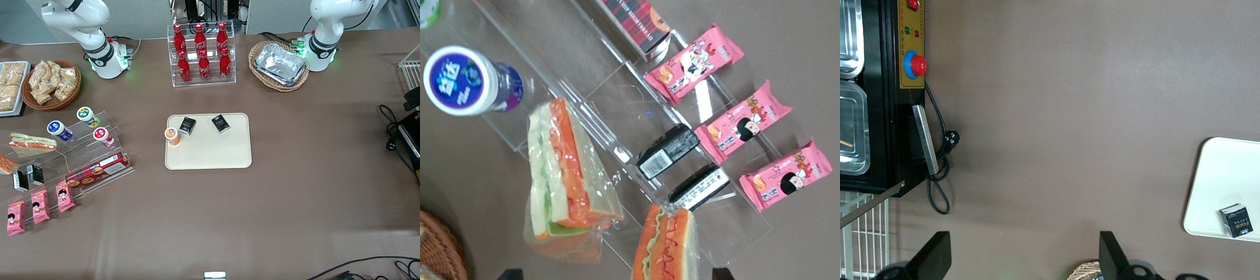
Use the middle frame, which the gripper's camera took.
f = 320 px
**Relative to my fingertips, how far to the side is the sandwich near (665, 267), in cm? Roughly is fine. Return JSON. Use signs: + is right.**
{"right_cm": 3}

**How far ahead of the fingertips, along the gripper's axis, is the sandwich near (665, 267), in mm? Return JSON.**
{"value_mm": 119}

